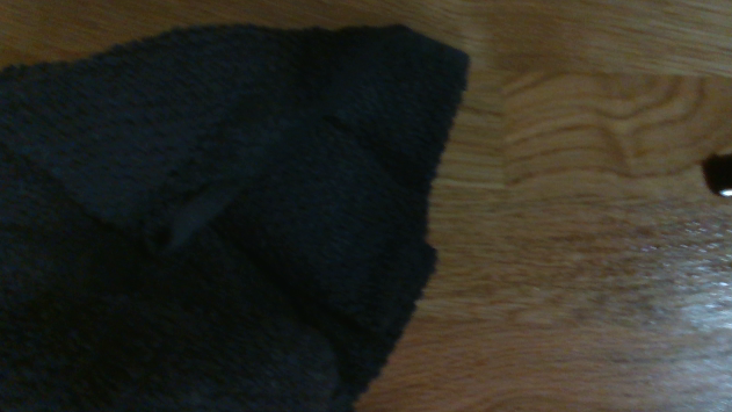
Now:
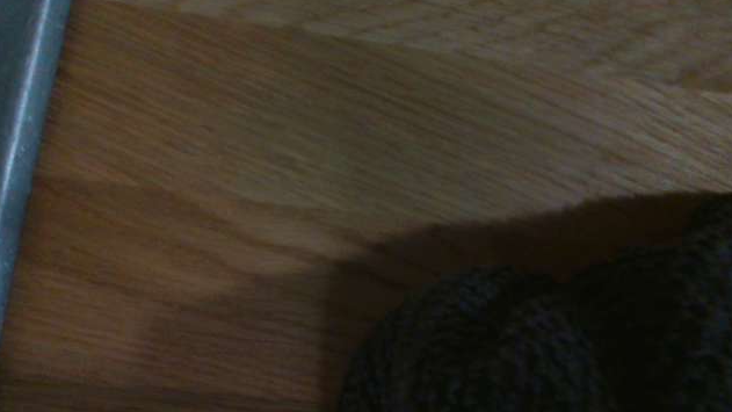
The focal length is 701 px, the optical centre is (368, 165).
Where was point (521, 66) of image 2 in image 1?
out of view
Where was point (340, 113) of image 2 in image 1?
out of view
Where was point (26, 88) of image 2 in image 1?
out of view
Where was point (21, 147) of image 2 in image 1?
out of view
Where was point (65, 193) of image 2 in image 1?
out of view
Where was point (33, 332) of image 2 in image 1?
out of view
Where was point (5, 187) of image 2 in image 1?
out of view
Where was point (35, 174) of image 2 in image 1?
out of view
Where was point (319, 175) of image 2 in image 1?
[111, 31]
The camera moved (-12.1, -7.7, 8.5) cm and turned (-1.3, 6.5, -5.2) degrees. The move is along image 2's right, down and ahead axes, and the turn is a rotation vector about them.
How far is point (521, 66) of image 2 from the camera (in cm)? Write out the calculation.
Same point in image 1: out of view, so can't triangulate
Depth by eye ≈ 21.2 cm
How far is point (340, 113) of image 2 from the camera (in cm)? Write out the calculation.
Same point in image 1: out of view, so can't triangulate
Depth by eye ≈ 20.2 cm
